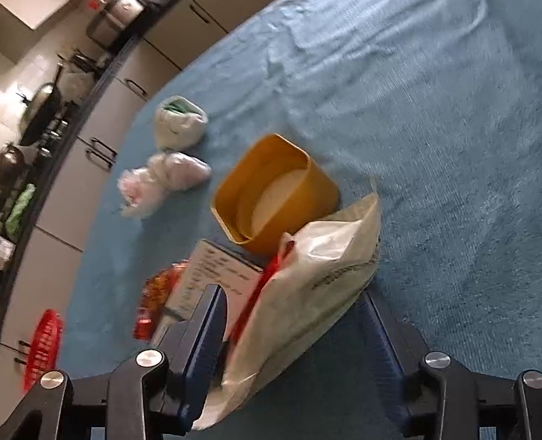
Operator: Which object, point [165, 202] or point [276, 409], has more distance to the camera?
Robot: point [165, 202]
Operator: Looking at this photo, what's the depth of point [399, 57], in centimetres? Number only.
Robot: 21.4
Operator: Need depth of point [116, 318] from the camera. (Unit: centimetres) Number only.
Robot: 29.9
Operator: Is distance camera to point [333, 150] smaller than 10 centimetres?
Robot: no
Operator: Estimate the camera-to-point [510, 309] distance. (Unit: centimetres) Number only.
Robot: 10.5
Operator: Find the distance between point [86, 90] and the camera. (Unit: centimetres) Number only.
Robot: 154.6
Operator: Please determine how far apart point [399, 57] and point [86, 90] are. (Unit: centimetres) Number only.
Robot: 182.2
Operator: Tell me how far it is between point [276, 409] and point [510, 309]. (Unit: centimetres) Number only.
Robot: 11.8
